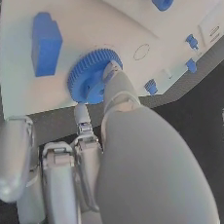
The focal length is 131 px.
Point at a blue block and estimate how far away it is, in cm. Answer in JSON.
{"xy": [45, 43], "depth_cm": 5.1}
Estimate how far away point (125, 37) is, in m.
0.12
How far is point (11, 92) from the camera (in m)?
0.09
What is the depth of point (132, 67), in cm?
17.0
